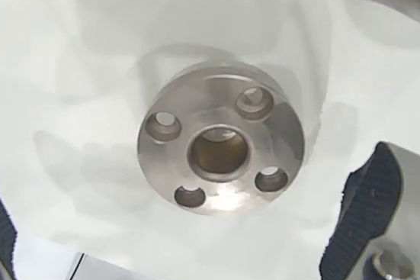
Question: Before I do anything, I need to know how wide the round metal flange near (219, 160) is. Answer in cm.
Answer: Approximately 5.2 cm

